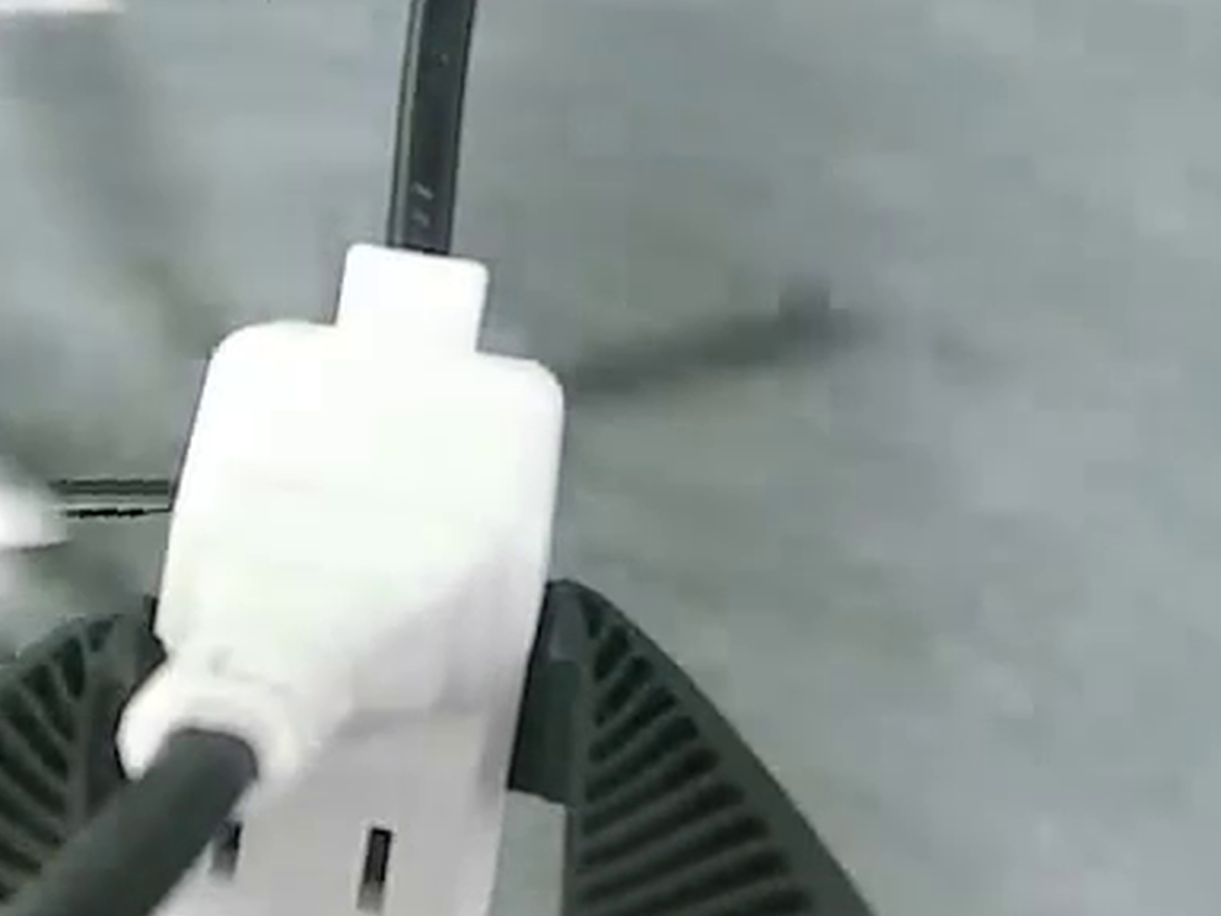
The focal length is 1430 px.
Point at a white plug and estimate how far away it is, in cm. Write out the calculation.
Pixel: (354, 577)
Edge pixels: (166, 572), (533, 636)
Apparent span = √((533 - 166)² + (636 - 572)²) = 373 px
Real span ≈ 3.2 cm
Distance from the camera = focal length × real span / apparent span = 1430 × 3.2 / 373 = 12.3 cm
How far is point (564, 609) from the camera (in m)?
0.13
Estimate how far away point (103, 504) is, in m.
0.22
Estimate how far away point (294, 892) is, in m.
0.12
